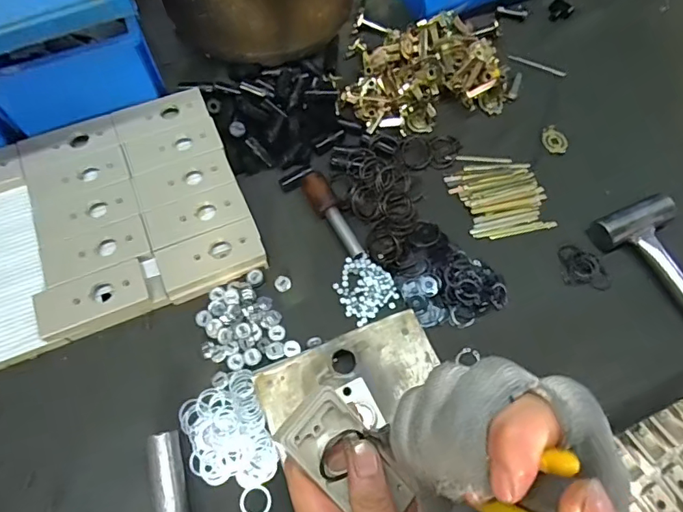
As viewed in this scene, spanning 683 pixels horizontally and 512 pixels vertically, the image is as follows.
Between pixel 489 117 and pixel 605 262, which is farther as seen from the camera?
pixel 489 117

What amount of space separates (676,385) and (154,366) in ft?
1.523

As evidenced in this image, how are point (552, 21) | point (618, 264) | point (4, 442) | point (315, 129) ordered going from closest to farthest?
1. point (4, 442)
2. point (618, 264)
3. point (315, 129)
4. point (552, 21)

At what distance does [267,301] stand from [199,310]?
0.201ft

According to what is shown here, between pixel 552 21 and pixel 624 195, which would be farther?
pixel 552 21

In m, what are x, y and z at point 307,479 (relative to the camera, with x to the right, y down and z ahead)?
(-0.019, 0.125, 0.278)

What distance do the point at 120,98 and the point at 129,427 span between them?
0.325m

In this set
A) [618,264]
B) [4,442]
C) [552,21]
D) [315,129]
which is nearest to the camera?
[4,442]

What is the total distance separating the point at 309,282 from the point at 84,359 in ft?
0.689

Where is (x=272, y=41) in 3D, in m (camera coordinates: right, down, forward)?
(-0.071, -0.221, 0.515)

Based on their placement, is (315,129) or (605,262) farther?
(315,129)

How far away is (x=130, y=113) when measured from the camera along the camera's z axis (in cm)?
51.5

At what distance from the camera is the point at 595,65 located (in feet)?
1.856

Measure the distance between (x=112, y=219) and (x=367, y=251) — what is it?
24.2 cm

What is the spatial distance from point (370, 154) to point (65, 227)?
11.76 inches

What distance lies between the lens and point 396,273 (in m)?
0.467

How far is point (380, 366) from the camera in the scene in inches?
16.28

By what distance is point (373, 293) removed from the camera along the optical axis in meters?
0.461

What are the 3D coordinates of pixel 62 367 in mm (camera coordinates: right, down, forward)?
(-245, 98, 438)

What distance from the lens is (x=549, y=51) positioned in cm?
59.4

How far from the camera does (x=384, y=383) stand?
408 mm

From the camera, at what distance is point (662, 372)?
17.67 inches

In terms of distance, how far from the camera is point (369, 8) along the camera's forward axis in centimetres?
61.7
